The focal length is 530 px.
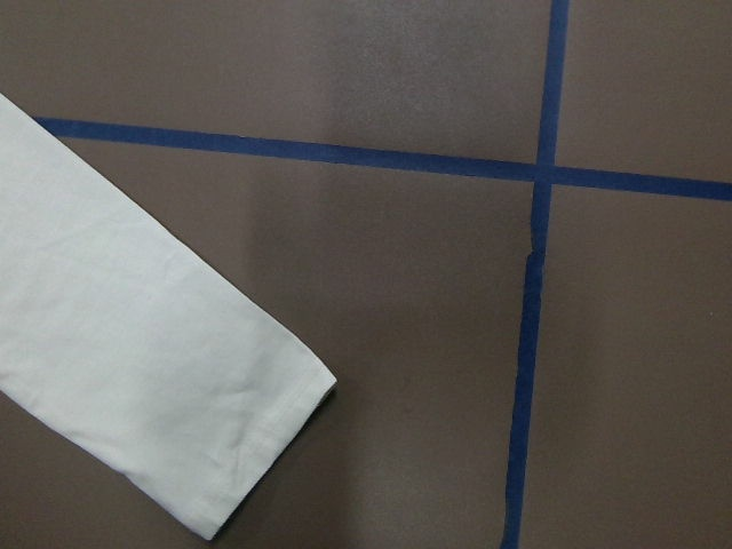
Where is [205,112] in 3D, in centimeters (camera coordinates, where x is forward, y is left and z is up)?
(30.0, 9.2, 9.1)

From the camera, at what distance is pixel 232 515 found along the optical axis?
296 millimetres

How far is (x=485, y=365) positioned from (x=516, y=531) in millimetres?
92

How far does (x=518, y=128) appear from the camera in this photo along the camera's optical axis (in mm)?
296

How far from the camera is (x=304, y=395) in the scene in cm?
28.7

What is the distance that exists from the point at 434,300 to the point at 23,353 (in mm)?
232

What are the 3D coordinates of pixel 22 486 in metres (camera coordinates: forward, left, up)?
(0.298, 0.196, -0.121)

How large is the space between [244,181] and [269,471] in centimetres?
16.4

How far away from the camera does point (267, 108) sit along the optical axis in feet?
0.982

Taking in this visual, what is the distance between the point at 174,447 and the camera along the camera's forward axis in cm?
29.1

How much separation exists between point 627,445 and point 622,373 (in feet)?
0.130

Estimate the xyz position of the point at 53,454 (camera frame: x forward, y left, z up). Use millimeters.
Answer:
(300, 179, -103)

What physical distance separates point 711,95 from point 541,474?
23.2cm

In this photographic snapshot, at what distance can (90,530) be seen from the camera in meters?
0.297

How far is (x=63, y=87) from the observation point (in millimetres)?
302

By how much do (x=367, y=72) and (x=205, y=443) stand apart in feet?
0.740

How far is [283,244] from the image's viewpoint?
0.979ft

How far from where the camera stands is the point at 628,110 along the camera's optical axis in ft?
0.970
